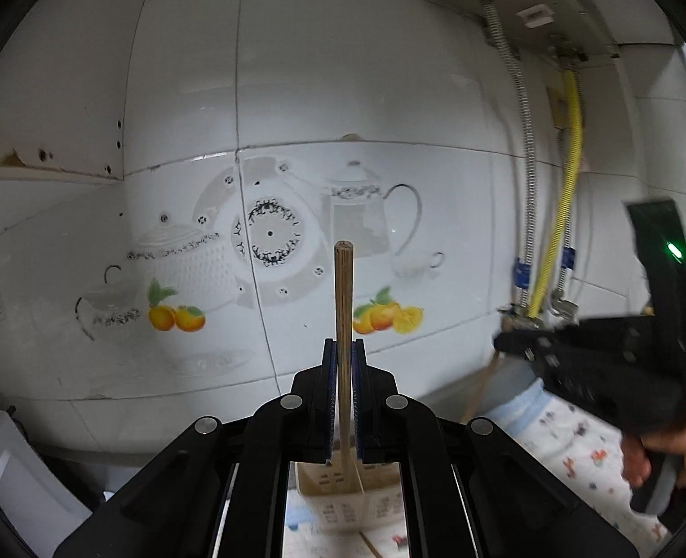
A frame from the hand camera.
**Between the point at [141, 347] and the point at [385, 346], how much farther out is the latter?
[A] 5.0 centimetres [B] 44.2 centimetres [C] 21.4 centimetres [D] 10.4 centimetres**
D

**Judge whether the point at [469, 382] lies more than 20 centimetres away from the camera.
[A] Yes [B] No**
A

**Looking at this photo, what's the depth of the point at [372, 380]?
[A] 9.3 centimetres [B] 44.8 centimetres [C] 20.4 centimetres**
A

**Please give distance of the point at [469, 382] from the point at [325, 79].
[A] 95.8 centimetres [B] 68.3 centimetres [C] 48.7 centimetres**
C

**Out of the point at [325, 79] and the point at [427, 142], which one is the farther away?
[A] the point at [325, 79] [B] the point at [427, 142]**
B

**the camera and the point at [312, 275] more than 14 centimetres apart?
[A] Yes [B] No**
A

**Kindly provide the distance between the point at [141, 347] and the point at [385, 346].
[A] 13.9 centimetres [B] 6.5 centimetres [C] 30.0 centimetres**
C

